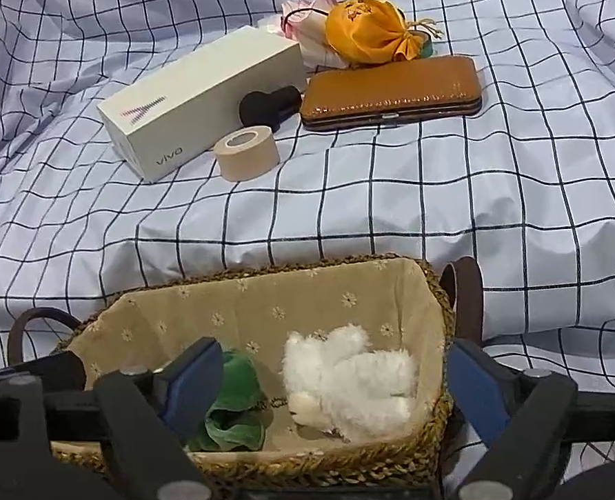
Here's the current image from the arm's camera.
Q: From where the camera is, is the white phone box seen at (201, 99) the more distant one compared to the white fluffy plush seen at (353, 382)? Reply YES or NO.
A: YES.
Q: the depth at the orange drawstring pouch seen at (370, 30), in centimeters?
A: About 42.9 centimeters.
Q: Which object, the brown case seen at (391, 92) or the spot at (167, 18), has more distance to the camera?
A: The spot at (167, 18).
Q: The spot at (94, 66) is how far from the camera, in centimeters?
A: About 62.2 centimeters.
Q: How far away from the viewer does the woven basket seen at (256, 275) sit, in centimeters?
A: About 35.7 centimeters.
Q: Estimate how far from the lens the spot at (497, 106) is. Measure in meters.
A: About 0.371 meters.
